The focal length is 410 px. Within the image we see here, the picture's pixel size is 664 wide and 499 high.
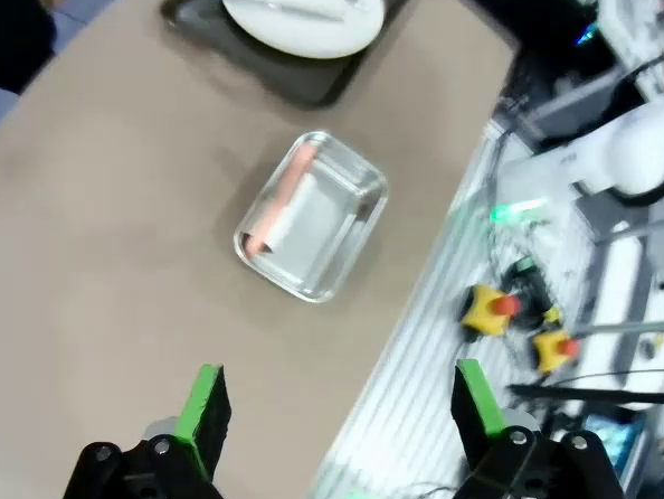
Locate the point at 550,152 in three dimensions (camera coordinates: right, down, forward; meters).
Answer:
(0.438, -0.197, 0.720)

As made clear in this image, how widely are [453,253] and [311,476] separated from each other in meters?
0.49

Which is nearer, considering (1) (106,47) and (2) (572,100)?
(1) (106,47)

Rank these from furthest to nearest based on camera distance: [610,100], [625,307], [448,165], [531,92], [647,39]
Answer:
[531,92] > [610,100] > [647,39] > [625,307] > [448,165]

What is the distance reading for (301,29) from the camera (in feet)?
1.73

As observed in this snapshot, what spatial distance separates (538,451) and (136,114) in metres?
0.51

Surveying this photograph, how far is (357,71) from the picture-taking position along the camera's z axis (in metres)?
0.56

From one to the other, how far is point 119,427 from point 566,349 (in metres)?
0.82

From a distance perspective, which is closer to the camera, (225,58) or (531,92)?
(225,58)

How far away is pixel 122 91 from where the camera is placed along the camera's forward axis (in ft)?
1.45

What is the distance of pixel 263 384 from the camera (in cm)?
45.5

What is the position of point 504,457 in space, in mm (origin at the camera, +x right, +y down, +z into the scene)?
(42, 49, 82)

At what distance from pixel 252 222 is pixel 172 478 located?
367 mm

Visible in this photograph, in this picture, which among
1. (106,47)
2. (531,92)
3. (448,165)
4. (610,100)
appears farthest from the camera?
(531,92)

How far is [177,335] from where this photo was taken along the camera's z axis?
0.43 m

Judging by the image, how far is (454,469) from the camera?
0.70m

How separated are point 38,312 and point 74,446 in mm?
158

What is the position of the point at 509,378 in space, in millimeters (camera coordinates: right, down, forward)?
(377, 273, 778)

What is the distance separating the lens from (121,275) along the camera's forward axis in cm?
41.4

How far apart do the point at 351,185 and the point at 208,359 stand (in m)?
0.28

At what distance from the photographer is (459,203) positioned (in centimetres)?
79.3

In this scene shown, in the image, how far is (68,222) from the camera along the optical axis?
39.9 centimetres

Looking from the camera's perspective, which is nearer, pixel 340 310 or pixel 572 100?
pixel 340 310
